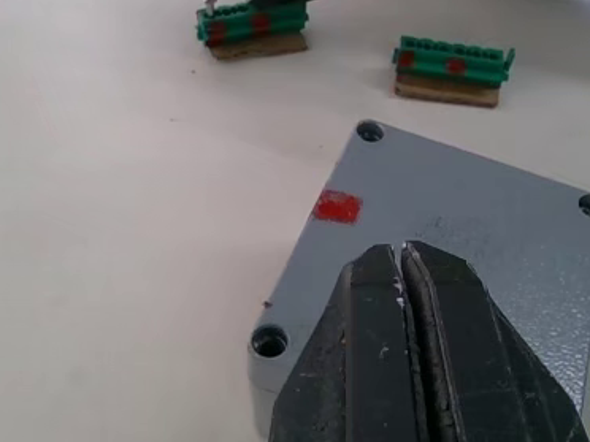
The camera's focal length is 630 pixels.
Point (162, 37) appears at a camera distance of 0.262 meters.
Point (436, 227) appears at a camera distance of 0.143 meters.
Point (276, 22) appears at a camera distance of 0.250 meters.
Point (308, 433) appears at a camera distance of 0.061 meters.
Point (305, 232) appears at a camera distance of 0.149 meters.
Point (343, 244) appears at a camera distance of 0.147 meters.
